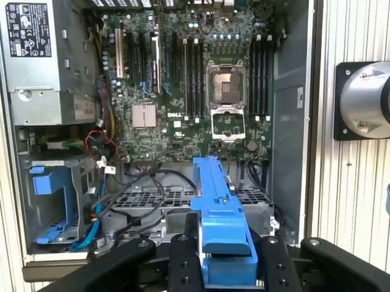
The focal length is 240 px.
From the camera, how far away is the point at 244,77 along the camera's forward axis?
466 millimetres

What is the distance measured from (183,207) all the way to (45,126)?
0.834ft

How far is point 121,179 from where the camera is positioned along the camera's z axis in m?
0.50

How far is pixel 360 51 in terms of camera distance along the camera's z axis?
49.5cm

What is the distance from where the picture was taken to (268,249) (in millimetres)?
102

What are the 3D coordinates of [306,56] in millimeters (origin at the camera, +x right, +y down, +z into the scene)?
(153, -128, 328)

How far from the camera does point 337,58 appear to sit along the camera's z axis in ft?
1.63

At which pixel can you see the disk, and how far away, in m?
(216, 206), 0.126 m

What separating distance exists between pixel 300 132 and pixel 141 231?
300 mm

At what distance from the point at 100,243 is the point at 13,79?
26.1 cm

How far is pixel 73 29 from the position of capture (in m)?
0.35

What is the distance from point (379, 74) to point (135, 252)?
0.52 metres

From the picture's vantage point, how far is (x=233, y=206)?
4.99 inches

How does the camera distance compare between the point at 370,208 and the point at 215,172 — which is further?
the point at 370,208

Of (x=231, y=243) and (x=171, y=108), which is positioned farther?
(x=171, y=108)

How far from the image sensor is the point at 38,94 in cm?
31.4

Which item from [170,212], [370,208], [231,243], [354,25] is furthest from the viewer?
[370,208]

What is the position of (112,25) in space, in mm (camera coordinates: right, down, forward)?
(-152, -230, 442)
